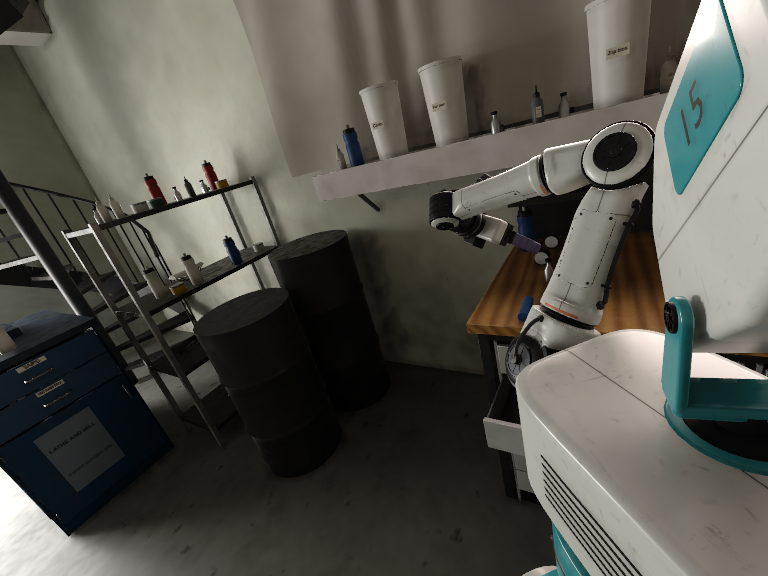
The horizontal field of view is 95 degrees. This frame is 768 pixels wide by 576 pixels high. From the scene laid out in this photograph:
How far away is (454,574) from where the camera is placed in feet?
4.424

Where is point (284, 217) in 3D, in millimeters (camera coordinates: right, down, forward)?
(-728, -516, 2578)

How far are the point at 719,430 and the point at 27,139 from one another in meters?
5.196

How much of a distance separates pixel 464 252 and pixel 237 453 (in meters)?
1.881

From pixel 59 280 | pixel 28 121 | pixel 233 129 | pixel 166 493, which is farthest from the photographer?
pixel 28 121

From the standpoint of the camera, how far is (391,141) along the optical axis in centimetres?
160.9

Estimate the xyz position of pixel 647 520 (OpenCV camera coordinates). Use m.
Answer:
(0.190, 0.168, 0.254)

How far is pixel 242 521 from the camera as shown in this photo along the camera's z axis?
5.868 feet

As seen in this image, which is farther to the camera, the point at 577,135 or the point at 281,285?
the point at 281,285

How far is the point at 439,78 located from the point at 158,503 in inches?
103.99

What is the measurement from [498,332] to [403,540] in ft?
3.414

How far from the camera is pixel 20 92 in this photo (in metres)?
3.432

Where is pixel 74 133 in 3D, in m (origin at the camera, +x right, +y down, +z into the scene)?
(-3.121, -1.558, 3.555)

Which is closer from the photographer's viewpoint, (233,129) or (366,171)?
(366,171)

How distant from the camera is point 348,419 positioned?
2.261 metres

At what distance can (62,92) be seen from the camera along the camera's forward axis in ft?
10.873

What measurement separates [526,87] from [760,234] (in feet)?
4.995

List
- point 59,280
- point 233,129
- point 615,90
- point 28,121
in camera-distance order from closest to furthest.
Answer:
point 615,90 → point 233,129 → point 59,280 → point 28,121

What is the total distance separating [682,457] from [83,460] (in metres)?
2.750

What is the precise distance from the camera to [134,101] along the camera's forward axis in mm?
2835

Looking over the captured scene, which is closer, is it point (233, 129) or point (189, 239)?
point (233, 129)

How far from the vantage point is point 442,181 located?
184.9 centimetres

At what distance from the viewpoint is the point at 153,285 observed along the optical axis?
6.939 feet
